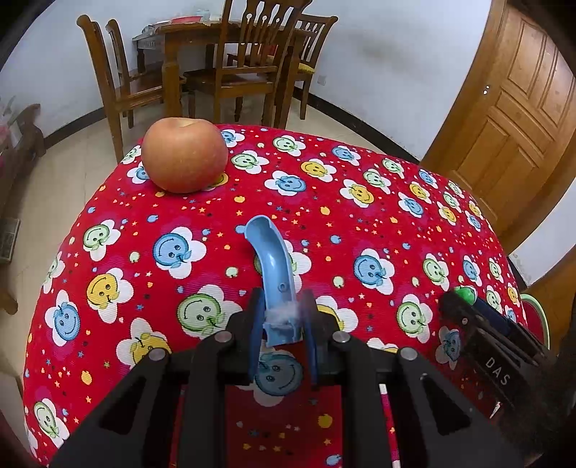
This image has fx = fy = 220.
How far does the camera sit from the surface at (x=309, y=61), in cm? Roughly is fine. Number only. 124
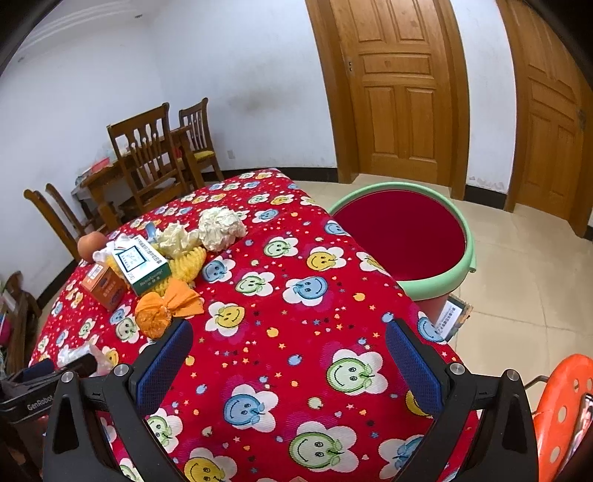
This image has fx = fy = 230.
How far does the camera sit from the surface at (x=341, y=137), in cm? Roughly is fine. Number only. 148
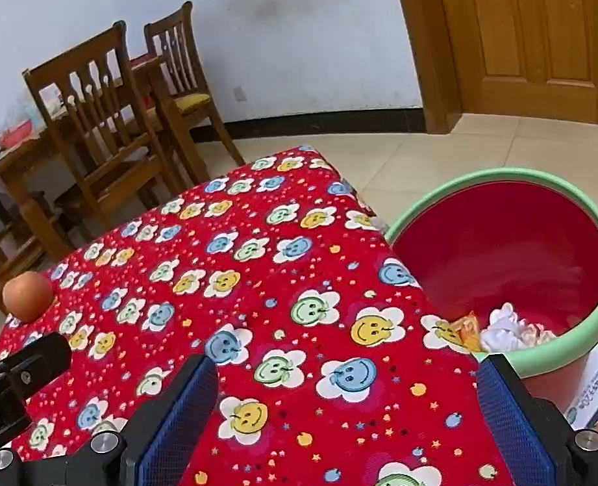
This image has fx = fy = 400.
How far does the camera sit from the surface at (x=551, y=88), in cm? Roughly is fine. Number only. 141
